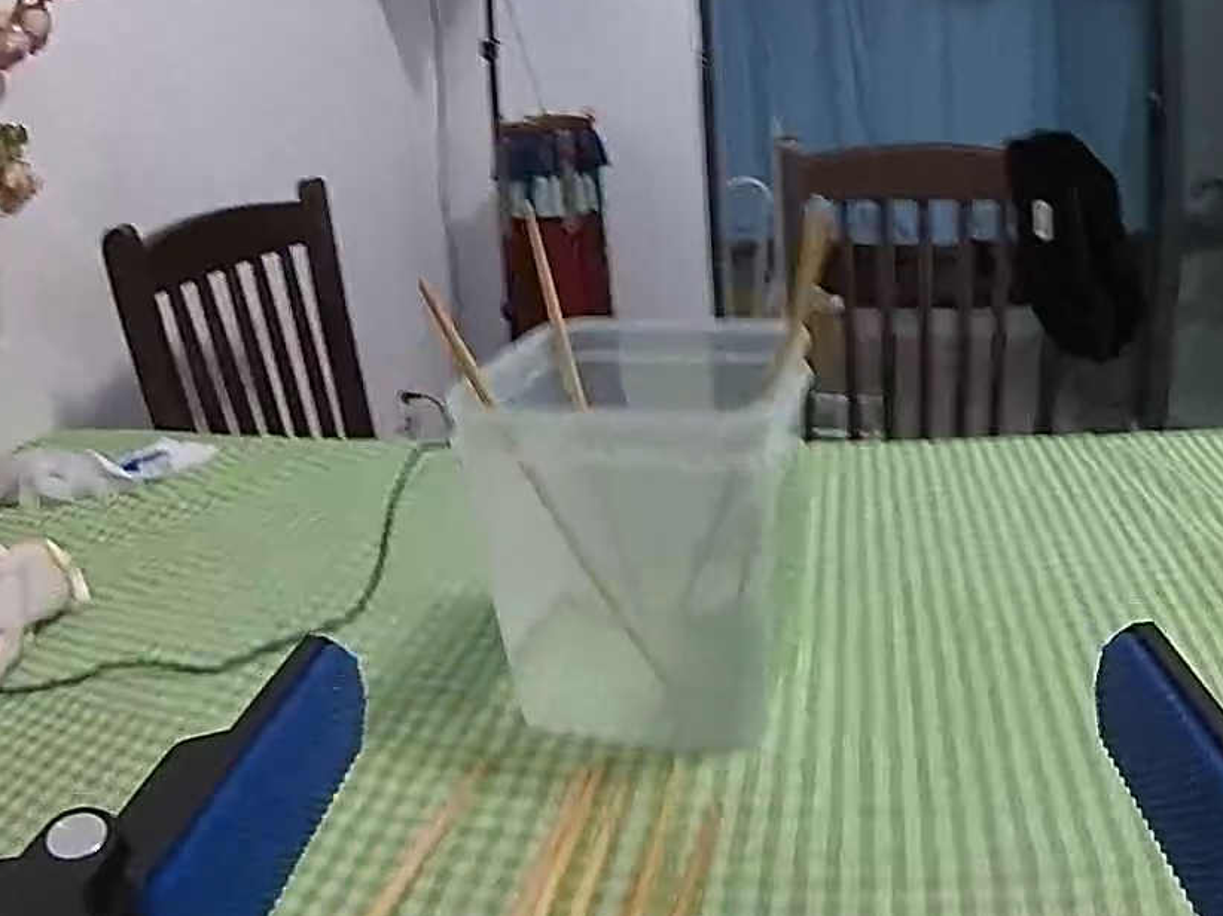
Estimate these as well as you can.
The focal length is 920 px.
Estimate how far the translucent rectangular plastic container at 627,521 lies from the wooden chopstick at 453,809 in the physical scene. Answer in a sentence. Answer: Measured point to point, the wooden chopstick at 453,809 and the translucent rectangular plastic container at 627,521 are 16.1 cm apart.
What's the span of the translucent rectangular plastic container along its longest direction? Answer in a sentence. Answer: At full length, the translucent rectangular plastic container measures close to 22.3 cm.
